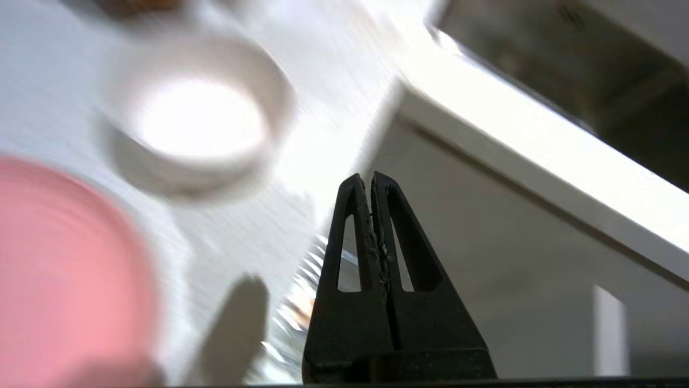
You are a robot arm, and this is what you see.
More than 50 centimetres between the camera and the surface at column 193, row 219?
nope
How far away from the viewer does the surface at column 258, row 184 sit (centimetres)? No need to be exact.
The distance from the camera to the surface at column 258, row 184 is 28 centimetres.
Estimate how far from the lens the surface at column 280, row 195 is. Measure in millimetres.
Relative to the camera, the surface at column 280, row 195 sits at a depth of 280 millimetres.
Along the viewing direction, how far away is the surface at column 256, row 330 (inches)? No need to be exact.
The range from the camera to the surface at column 256, row 330 is 9 inches.
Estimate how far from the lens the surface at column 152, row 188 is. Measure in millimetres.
The surface at column 152, row 188 sits 253 millimetres from the camera.
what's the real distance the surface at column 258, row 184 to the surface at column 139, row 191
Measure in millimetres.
The 3D distance between the surface at column 258, row 184 and the surface at column 139, row 191 comes to 85 millimetres.
